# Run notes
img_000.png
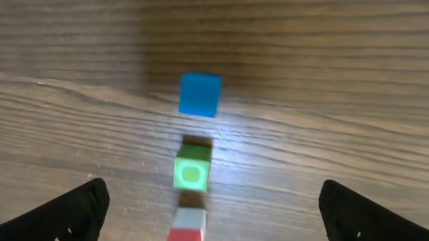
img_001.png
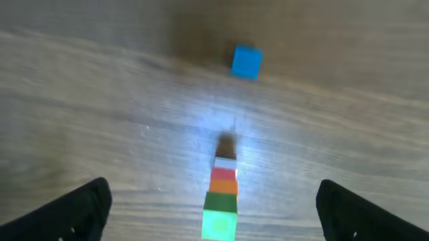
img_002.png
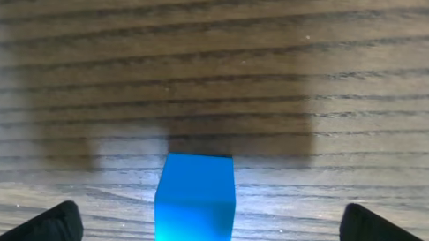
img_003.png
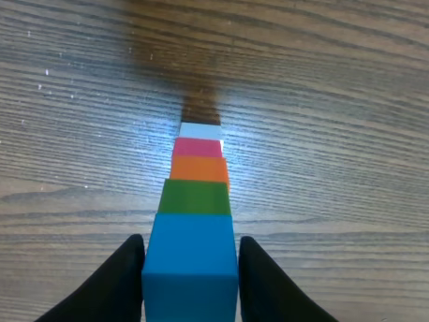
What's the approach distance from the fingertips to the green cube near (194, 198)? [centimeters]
1.2
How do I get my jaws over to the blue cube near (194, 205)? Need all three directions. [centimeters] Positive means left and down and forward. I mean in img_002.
[+0.6, -0.9, -0.3]
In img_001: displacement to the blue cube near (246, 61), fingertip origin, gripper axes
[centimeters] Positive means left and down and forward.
[-2.9, -2.5, +14.2]
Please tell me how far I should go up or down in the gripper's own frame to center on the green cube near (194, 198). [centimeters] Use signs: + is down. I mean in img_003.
-1.2
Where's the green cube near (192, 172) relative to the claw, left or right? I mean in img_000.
left
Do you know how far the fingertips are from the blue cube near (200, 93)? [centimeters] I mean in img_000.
7.0
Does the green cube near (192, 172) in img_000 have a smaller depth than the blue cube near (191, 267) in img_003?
no
